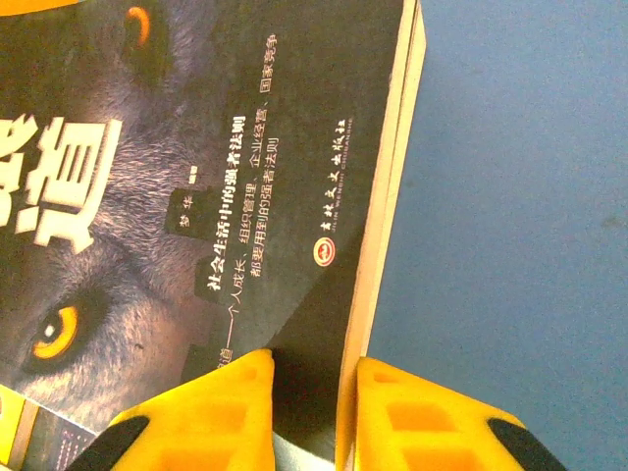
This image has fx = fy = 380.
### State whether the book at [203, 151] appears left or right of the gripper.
left

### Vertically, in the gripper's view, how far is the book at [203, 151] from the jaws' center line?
up by 45 millimetres

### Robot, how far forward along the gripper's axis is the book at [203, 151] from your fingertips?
about 41 millimetres

